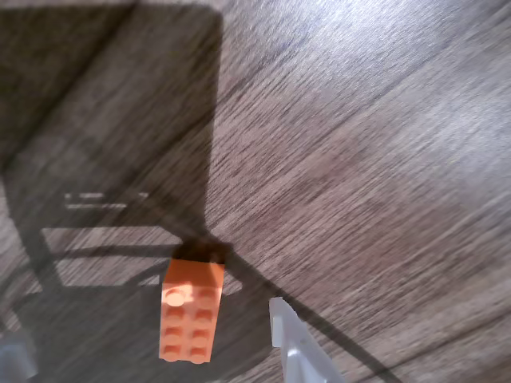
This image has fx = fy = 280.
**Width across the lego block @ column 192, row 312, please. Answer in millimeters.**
17 mm

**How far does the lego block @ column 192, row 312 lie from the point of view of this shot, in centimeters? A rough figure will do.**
9 cm

